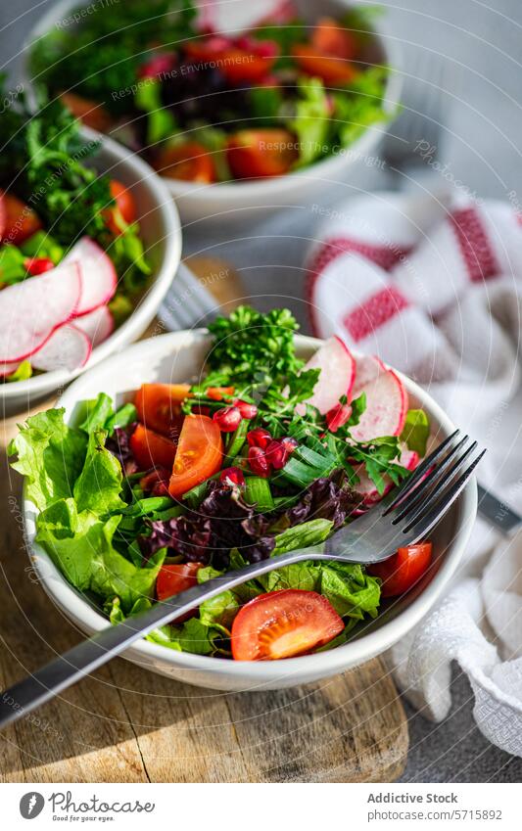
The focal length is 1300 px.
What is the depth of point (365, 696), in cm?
47.3
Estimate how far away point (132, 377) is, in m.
0.50
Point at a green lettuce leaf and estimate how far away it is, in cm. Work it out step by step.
Pixel: (93, 554)
Opposite edges: (40, 514), (151, 596)
Apparent span = √((151 − 40)² + (596 − 514)²) = 138 px
Physical span ≈ 4.6 cm
Depth = focal length × physical span ÷ apparent span = 1300 × 4.6 ÷ 138 = 43.3 cm
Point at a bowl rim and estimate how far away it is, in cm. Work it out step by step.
Pixel: (281, 666)
Opposite edges: (26, 544), (450, 576)
Apparent span = √((450 − 26)² + (576 − 544)²) = 425 px
Physical span ≈ 13.9 cm
Depth = focal length × physical span ÷ apparent span = 1300 × 13.9 ÷ 425 = 42.5 cm
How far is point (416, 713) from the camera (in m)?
0.48
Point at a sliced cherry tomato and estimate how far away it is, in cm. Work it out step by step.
Pixel: (283, 625)
Opposite edges: (231, 637), (336, 613)
Apparent span = √((336 − 231)² + (637 − 613)²) = 108 px
Physical span ≈ 3.6 cm
Depth = focal length × physical span ÷ apparent span = 1300 × 3.6 ÷ 108 = 43.3 cm
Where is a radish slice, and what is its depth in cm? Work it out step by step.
Pixel: (93, 274)
Opposite edges: (86, 237), (97, 307)
Apparent span = √((97 − 86)² + (307 − 237)²) = 71 px
Physical span ≈ 3.0 cm
Depth = focal length × physical span ÷ apparent span = 1300 × 3.0 ÷ 71 = 54.9 cm
